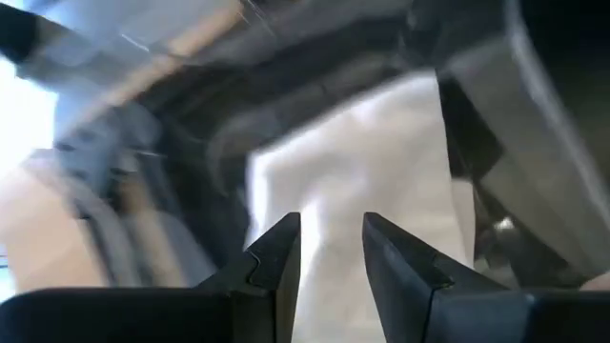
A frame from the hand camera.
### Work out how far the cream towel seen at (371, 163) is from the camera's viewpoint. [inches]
6.9 in

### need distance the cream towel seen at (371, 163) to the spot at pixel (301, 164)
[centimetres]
4.1 cm

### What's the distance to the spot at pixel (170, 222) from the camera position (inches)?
8.7 in

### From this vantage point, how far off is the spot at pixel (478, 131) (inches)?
7.0 in

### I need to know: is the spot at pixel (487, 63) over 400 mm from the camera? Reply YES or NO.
NO

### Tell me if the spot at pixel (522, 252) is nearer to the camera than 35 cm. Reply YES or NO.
YES

